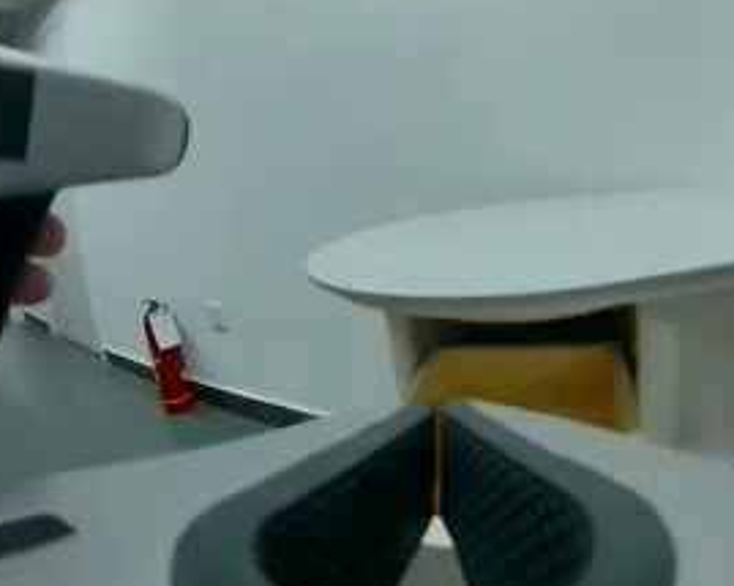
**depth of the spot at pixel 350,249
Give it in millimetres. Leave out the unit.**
525

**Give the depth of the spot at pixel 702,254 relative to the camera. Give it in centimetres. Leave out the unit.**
24.8

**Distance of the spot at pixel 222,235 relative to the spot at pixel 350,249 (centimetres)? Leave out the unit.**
99.1

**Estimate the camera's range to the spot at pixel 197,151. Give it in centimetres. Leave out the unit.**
135.8

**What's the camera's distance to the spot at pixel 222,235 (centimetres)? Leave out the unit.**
138.8

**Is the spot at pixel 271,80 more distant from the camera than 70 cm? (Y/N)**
Y

